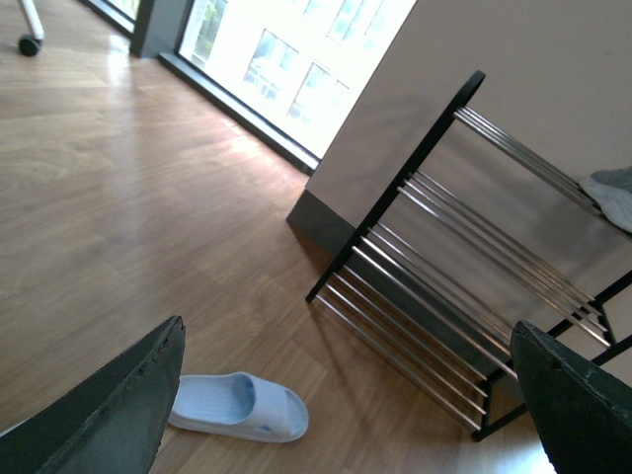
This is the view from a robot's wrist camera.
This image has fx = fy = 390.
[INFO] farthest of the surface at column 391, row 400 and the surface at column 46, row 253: The surface at column 391, row 400.
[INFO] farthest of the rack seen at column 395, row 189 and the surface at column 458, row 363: The surface at column 458, row 363.
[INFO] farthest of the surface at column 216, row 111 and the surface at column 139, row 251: The surface at column 216, row 111.
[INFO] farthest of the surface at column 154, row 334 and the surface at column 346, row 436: The surface at column 346, row 436.
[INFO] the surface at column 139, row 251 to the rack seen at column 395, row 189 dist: 53.9 cm.
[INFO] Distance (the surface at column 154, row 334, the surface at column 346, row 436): 73.5 cm.
